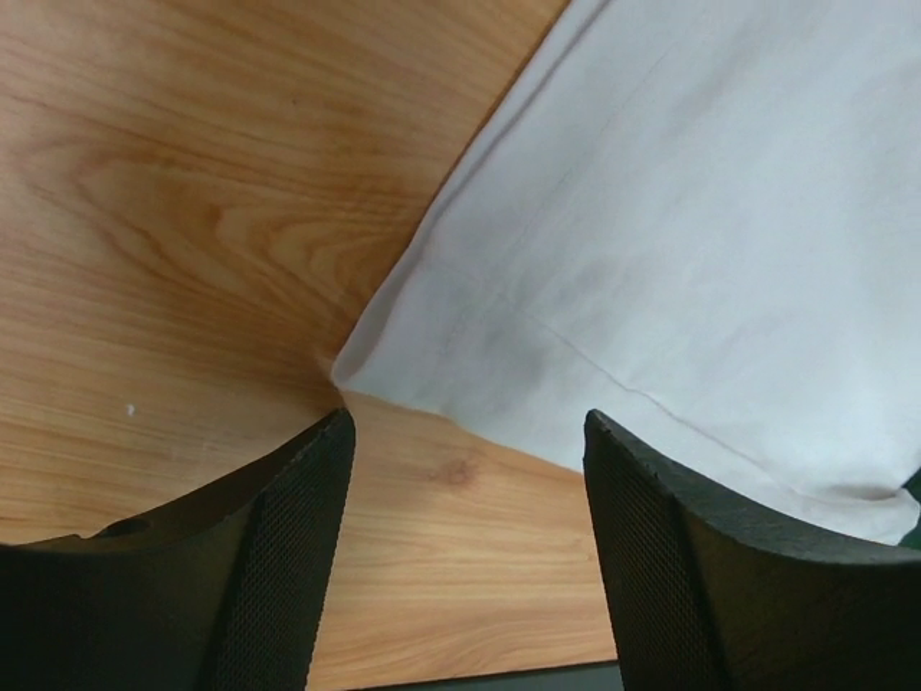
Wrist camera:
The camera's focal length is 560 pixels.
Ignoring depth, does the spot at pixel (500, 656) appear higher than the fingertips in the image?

no

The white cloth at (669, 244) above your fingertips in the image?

yes

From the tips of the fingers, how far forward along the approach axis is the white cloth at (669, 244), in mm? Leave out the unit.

48

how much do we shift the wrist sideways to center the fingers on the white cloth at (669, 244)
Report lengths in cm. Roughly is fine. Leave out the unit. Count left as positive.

-6

